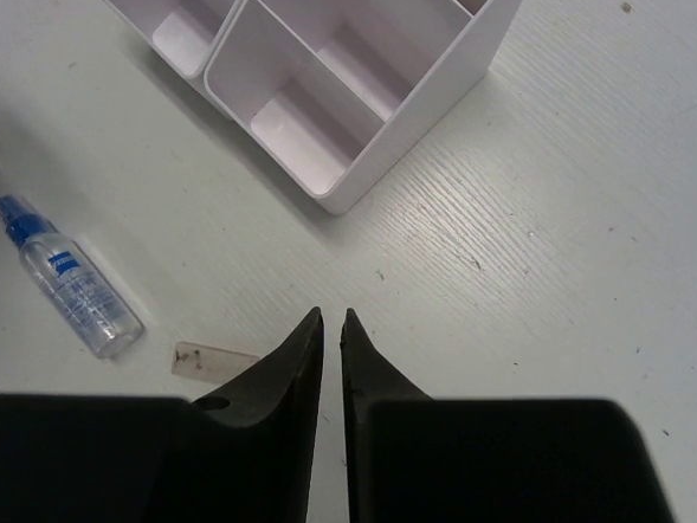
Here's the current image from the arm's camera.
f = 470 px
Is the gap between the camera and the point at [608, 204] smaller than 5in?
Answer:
nope
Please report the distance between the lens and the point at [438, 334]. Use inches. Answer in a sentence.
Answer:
The estimated depth of the point at [438, 334] from the camera is 12in.
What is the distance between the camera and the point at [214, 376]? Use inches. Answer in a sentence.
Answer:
The depth of the point at [214, 376] is 12in.
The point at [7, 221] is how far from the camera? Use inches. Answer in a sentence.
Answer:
From the viewpoint of this photo, the point at [7, 221] is 12in away.
